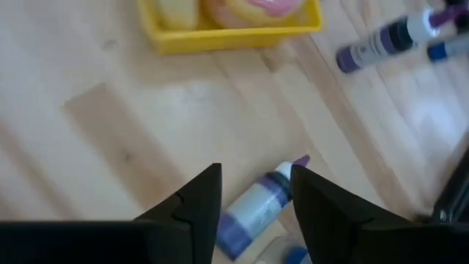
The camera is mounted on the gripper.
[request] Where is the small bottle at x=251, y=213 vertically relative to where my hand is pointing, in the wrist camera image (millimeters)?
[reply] down: 73 millimetres
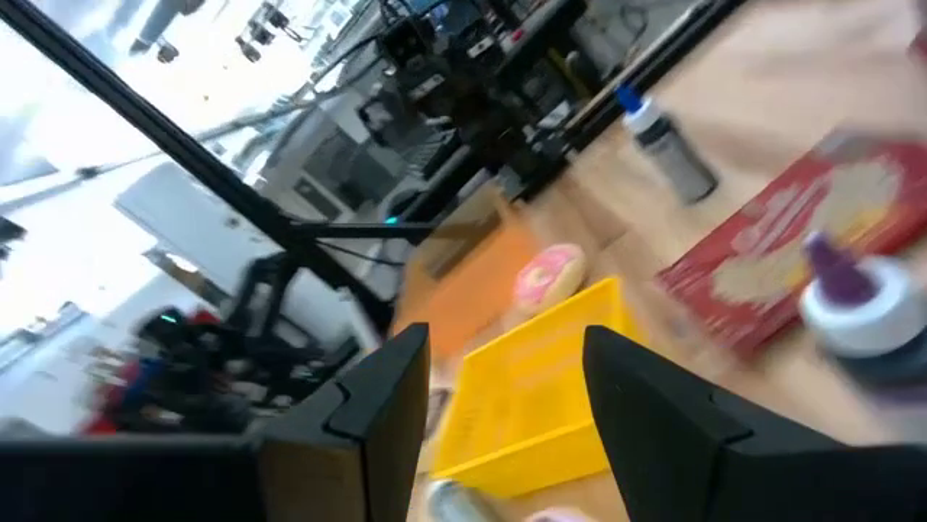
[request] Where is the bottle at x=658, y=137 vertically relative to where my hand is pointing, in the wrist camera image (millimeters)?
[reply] up: 17 millimetres
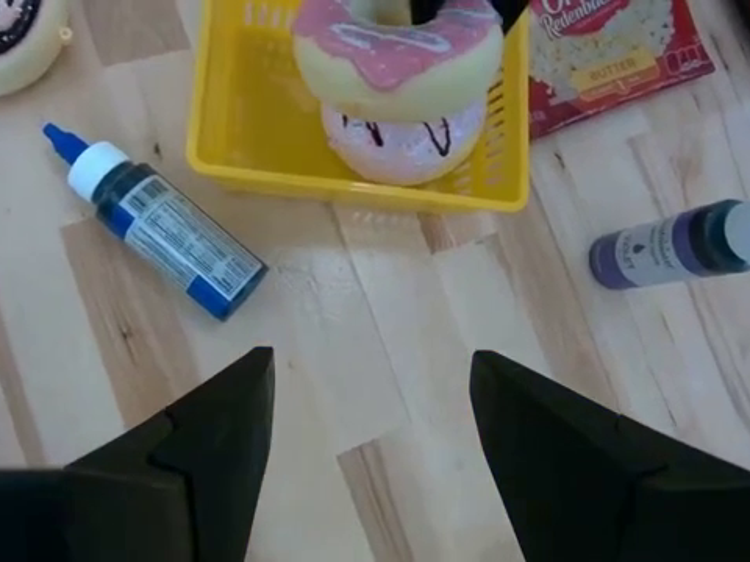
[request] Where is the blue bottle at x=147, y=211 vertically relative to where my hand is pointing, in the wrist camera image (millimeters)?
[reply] up: 7 millimetres
